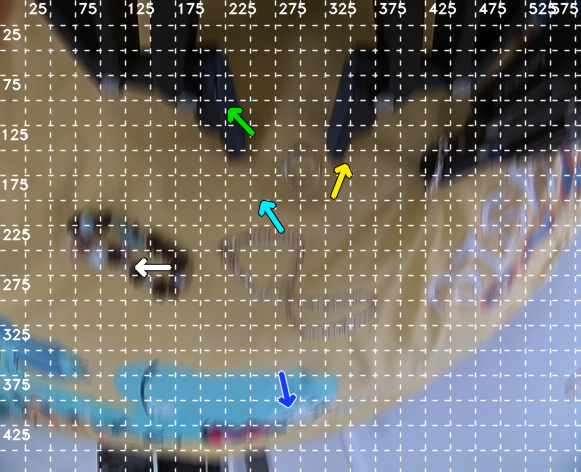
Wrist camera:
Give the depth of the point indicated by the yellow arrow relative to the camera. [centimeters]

13.3 cm

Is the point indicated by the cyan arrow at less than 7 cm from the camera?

no

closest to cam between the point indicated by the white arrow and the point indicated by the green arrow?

the point indicated by the green arrow

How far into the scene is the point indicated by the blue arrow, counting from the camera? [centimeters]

35.6 cm

